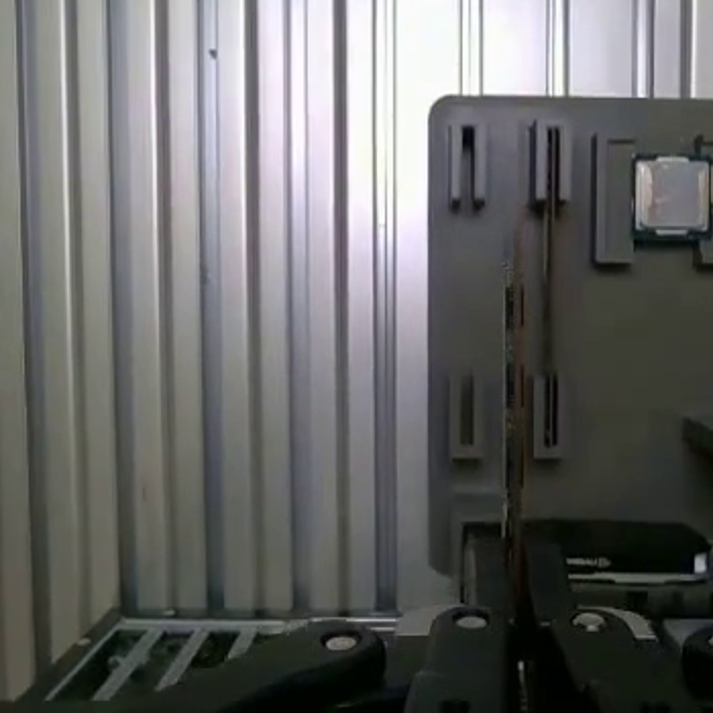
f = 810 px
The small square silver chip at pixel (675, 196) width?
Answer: 1.3 in
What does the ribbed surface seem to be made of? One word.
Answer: Metal
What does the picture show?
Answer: A dark gripper holds a thin board edge-on near a grey panel with slotted holders and a square silver chip, beside a ribbed silvery surface.
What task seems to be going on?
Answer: A gripper seems to be placing a thin board into a slotted grey holder or taking it out.
